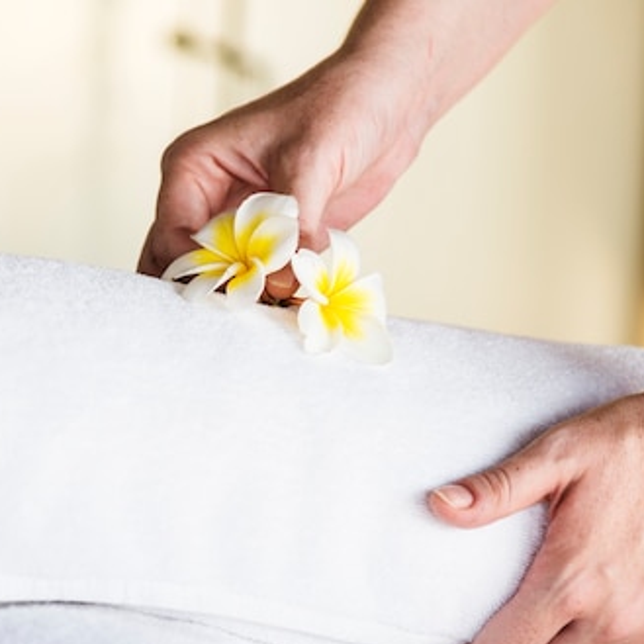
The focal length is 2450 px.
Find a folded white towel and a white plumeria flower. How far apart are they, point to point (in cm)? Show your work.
Folded white towel: at (177, 451), depth ~ 89.9 cm
White plumeria flower: at (341, 302), depth ~ 97.3 cm
Difference across the image ~ 8.7 cm
Depth difference = 97.3 - 89.9 = 7.4 cm
Distance = sqrt(difference across the image**2 + depth difference**2) = sqrt(8.7**2 + 7.4**2) = 11.4 cm
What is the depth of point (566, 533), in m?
0.935
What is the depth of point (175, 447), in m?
0.900
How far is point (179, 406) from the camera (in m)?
0.907
